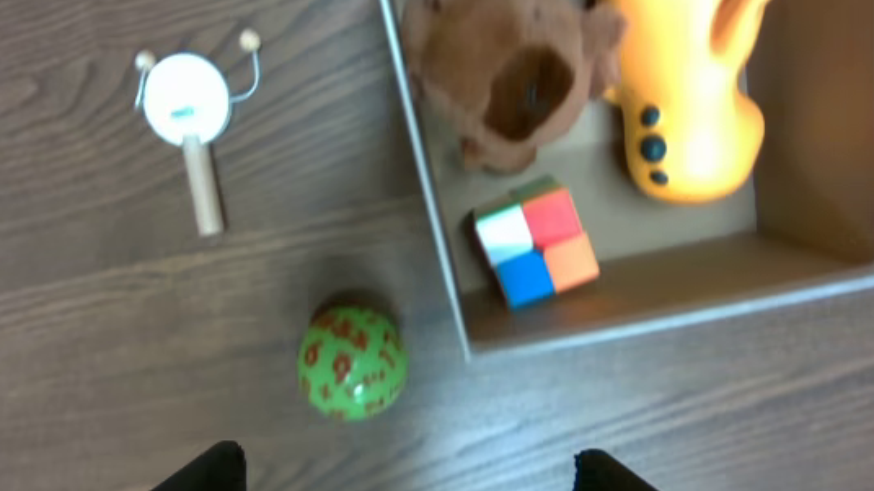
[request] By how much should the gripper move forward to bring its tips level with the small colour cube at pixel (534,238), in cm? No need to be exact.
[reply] 18 cm.
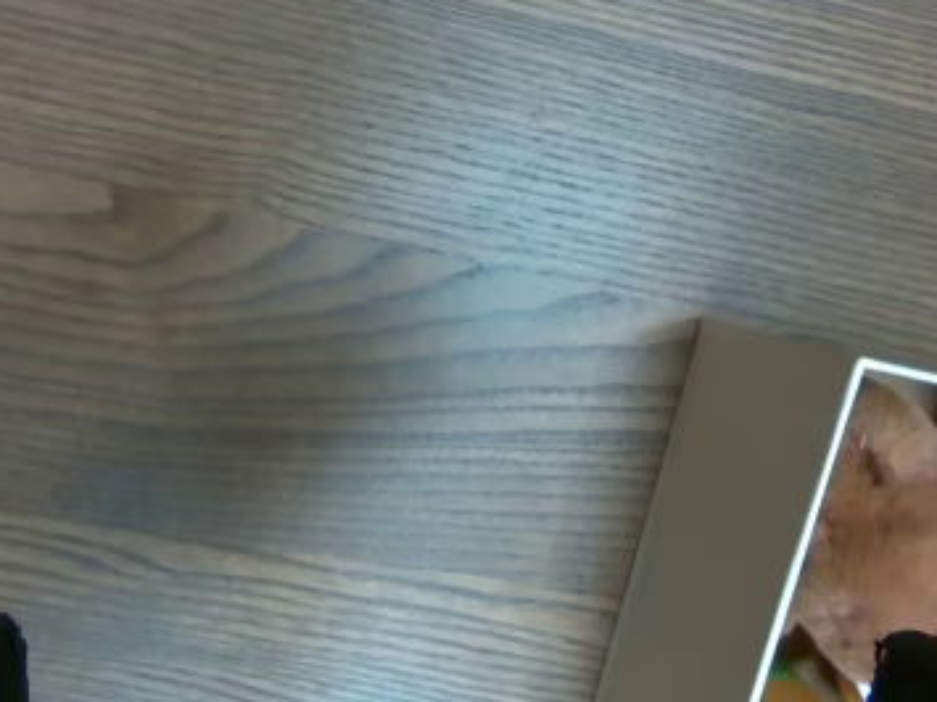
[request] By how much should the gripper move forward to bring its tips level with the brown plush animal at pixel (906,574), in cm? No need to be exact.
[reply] 12 cm.
